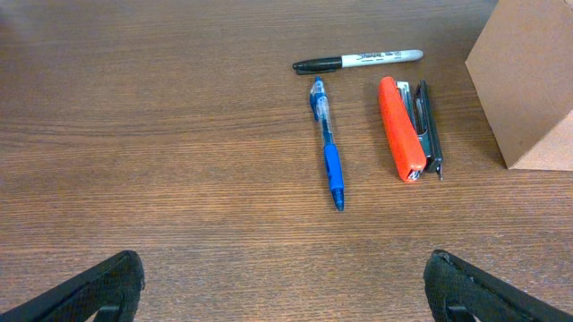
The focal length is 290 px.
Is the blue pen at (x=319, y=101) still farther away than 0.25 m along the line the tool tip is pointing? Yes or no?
no
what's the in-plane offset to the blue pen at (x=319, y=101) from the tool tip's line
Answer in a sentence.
To line the gripper up with the blue pen at (x=319, y=101), it should move 0.030 m to the right and 0.003 m up.
